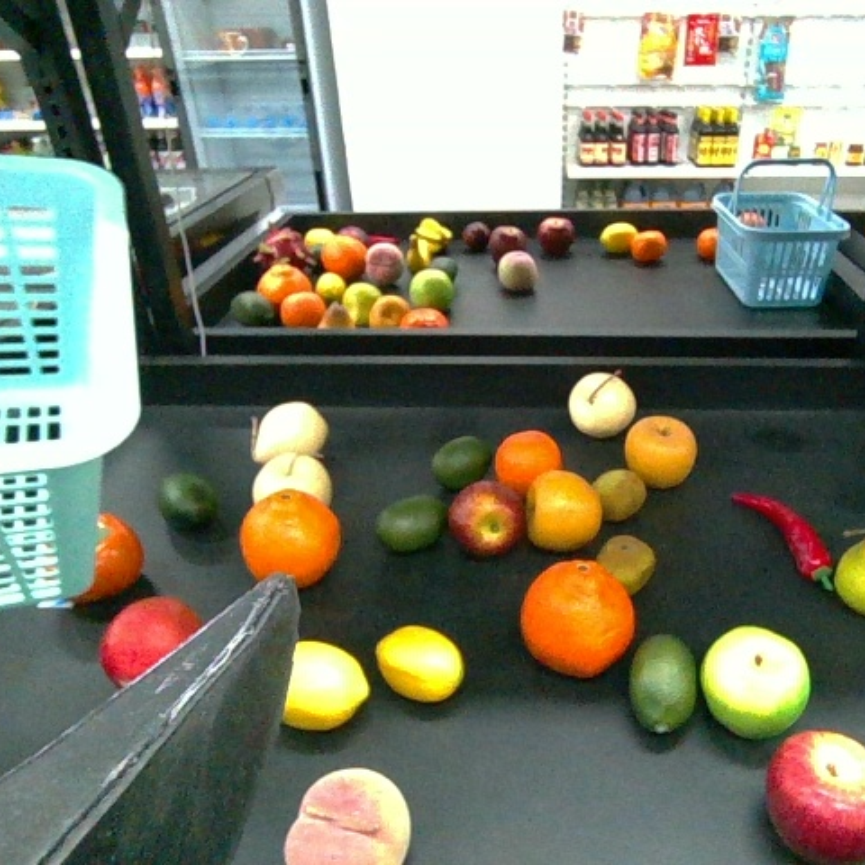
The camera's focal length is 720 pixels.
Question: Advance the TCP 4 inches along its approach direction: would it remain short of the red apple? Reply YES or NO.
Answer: YES

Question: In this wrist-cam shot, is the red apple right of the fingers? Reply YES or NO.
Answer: YES

